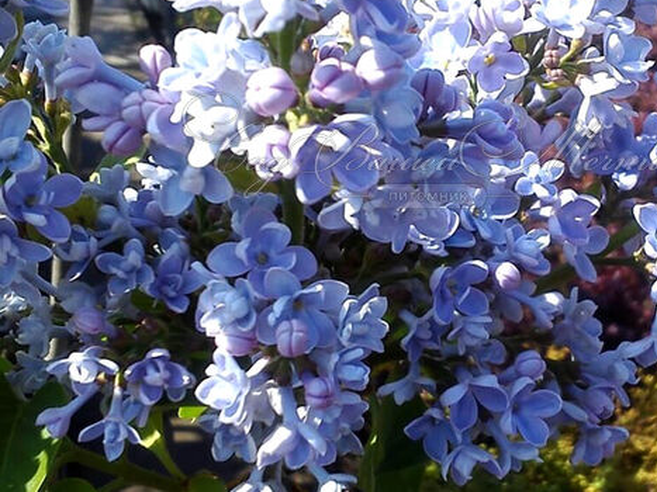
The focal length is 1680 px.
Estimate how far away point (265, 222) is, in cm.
34.4
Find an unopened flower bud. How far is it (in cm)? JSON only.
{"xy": [270, 92], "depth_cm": 31.5}
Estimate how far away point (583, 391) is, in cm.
41.1
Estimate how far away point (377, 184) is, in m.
0.341
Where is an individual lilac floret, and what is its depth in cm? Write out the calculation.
Position in the image: (262, 250)
Edge pixels: (211, 250), (313, 255)
Size in the image = √((313 − 211)² + (255 − 250)²) = 102 px
True size ≈ 2.1 cm
Depth = focal length × true size ÷ size in the image = 1680 × 2.1 ÷ 102 = 34.6 cm
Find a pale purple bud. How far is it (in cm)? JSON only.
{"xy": [334, 83], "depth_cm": 31.7}
